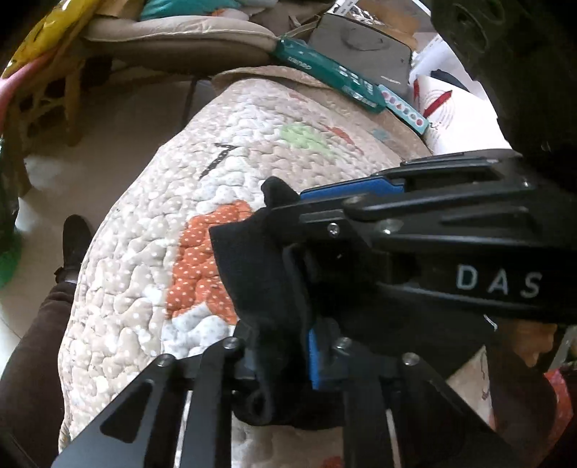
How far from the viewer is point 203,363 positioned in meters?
0.07

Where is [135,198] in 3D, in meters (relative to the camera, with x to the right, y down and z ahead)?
(-0.135, -0.039, 0.162)

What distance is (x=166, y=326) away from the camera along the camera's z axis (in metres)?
0.10

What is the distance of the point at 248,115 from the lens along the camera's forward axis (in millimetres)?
258

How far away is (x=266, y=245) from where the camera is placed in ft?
0.33

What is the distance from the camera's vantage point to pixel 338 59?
0.55m

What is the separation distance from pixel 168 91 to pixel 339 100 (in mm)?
813

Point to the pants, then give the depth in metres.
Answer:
(260, 274), 0.097 metres

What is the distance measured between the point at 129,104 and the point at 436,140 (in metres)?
1.15

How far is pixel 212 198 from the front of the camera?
16.6cm

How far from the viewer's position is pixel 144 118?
1.970 feet

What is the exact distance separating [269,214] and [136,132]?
759mm

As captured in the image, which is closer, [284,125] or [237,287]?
[237,287]

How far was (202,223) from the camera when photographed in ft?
0.50

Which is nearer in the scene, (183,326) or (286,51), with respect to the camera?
(183,326)

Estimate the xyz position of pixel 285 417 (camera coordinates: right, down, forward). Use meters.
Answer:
(-0.001, 0.077, 0.075)

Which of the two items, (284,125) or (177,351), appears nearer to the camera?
(177,351)

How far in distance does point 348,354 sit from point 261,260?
5.5 cm
